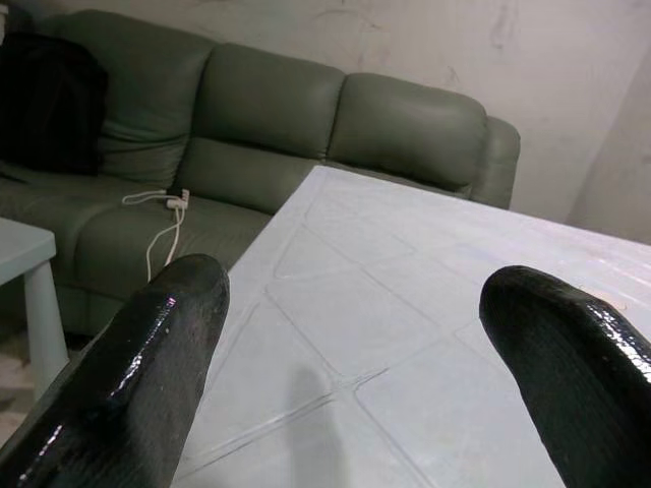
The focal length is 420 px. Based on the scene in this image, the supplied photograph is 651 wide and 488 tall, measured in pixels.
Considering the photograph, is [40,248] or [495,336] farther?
[40,248]

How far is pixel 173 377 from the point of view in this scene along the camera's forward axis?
0.068m

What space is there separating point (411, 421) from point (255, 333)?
103mm

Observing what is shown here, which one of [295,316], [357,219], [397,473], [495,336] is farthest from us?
[357,219]

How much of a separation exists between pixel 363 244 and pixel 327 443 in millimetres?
280

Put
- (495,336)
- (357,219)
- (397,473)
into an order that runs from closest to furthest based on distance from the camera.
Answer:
(495,336) → (397,473) → (357,219)

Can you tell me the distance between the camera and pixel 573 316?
72 millimetres

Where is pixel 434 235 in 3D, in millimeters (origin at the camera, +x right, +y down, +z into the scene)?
(139, -12, 549)

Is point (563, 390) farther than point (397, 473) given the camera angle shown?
No

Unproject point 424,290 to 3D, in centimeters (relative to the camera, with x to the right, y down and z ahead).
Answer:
(8.5, 4.2, 37.4)

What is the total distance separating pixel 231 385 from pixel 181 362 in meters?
0.149

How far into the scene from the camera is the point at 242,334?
250 mm

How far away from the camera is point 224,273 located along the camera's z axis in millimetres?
102

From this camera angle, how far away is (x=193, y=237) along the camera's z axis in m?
1.015

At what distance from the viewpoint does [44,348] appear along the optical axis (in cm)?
88.0

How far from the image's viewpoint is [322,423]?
200mm

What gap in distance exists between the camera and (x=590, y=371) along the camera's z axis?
66 mm

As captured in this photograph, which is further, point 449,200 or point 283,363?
point 449,200

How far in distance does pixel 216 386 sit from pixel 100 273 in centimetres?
90.3

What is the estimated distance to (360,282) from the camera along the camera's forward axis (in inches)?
14.13

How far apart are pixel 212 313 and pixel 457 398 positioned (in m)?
0.197

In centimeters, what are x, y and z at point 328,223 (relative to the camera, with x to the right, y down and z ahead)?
(-0.3, -2.5, 49.3)
